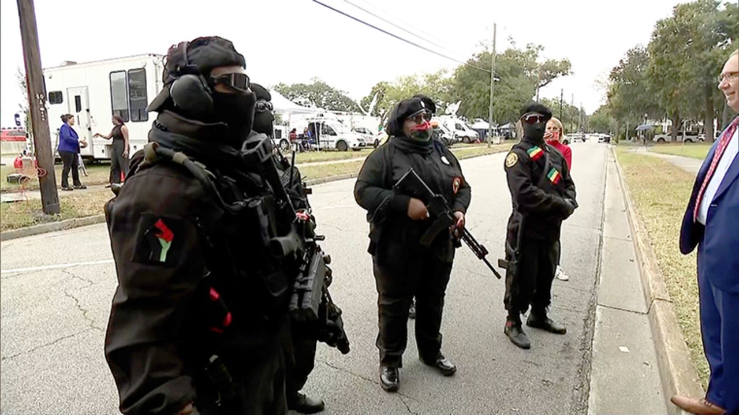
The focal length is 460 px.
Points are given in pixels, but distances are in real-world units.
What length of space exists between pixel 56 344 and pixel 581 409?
3904 mm

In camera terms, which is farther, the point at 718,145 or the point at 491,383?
the point at 491,383

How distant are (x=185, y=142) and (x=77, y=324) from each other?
3.40 meters

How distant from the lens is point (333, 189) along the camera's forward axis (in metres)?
12.5

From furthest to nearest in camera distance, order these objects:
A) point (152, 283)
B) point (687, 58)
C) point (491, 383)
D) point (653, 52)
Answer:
point (653, 52) > point (687, 58) > point (491, 383) > point (152, 283)

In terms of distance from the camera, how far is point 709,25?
16094 mm

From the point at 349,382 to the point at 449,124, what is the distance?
4204 cm

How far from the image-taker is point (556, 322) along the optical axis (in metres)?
4.21

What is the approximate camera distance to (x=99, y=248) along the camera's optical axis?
6391mm

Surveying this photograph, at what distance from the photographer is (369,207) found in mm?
2988

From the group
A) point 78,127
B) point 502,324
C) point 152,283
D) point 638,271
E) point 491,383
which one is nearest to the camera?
point 152,283

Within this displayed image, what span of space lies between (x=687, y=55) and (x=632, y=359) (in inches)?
1353

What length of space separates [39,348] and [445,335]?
3.23 m

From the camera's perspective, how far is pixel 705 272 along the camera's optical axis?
2.48m

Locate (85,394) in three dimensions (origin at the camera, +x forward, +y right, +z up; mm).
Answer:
(2988, -1851, -1220)

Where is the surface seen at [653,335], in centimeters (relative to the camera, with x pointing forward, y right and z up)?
(397, 246, -111)

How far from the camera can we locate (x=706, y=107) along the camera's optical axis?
33.6 meters

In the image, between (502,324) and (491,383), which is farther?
(502,324)

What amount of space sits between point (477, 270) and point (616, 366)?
7.58ft

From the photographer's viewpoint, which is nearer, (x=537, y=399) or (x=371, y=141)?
(x=537, y=399)

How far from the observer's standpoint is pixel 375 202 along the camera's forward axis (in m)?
2.96

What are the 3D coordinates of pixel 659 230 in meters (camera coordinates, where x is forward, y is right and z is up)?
(7.20, 4.55, -0.35)

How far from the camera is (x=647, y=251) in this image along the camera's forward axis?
19.9ft
